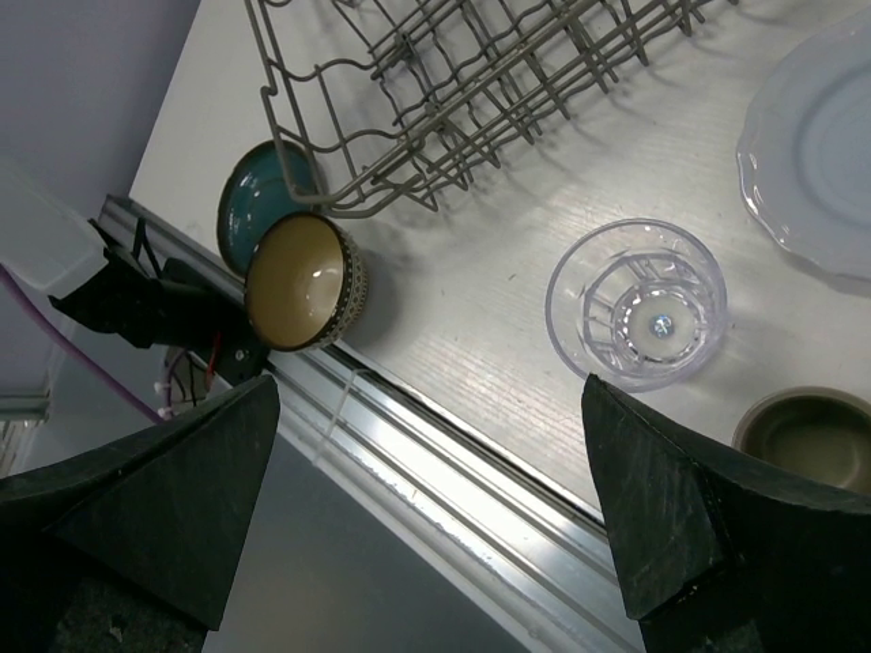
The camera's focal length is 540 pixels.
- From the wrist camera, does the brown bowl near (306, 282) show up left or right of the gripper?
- Left.
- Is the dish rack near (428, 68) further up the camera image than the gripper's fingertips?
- Yes.
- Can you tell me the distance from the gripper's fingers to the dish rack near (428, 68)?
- 15.0 inches.
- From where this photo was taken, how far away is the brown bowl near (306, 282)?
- 18.0 inches.
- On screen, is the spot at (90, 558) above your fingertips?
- No.
